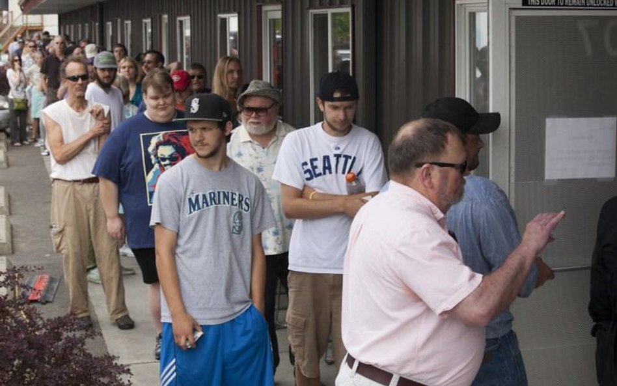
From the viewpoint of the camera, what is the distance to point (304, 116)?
1122 cm

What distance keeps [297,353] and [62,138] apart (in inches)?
115

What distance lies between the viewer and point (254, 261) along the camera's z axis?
523cm

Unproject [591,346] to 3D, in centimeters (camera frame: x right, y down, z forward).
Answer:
(151, 82, 595)

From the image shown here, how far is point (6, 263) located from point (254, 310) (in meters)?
6.53

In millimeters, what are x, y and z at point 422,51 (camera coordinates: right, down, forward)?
(858, -1061, 8383)

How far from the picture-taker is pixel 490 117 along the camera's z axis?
200 inches

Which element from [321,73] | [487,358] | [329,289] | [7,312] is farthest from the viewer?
[321,73]

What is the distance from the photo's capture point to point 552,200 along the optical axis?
576cm

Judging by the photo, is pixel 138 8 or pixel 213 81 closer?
pixel 213 81

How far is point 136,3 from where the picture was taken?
2109 cm

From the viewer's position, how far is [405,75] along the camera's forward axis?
8.68 metres

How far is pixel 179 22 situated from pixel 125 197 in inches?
413

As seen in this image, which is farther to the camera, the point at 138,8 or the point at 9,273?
the point at 138,8

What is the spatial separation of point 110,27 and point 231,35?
11633 millimetres

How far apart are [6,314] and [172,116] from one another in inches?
94.6

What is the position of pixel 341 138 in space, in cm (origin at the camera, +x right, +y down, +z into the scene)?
(17, -29, 588)

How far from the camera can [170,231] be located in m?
4.97

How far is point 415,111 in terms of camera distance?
8602 mm

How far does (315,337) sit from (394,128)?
3337mm

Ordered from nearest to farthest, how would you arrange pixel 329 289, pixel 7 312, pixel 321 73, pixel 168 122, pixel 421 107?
1. pixel 7 312
2. pixel 329 289
3. pixel 168 122
4. pixel 421 107
5. pixel 321 73

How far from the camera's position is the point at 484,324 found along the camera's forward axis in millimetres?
3301

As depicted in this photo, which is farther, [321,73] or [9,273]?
[321,73]
